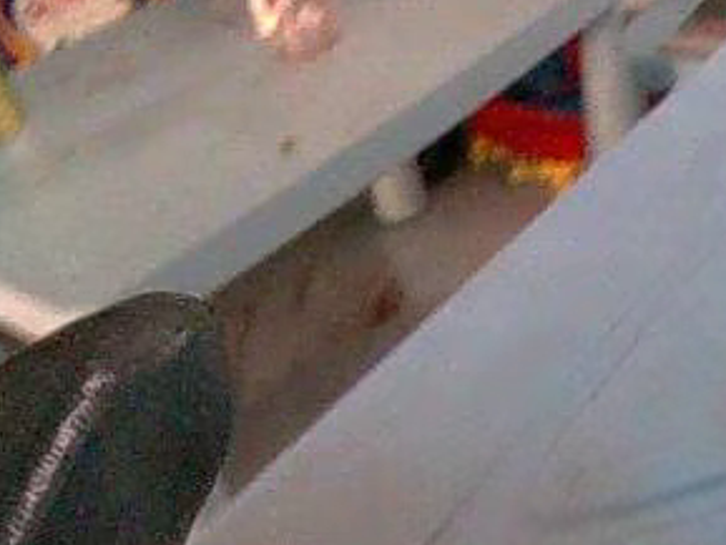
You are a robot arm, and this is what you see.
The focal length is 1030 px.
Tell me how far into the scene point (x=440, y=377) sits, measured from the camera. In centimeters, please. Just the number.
13.2

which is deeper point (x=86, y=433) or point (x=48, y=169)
point (x=48, y=169)

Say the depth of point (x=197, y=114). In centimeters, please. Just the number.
93.6

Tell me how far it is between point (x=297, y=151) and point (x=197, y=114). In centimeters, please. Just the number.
13.9

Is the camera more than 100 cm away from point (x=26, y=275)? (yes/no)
no

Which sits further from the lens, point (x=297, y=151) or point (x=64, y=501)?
point (x=297, y=151)

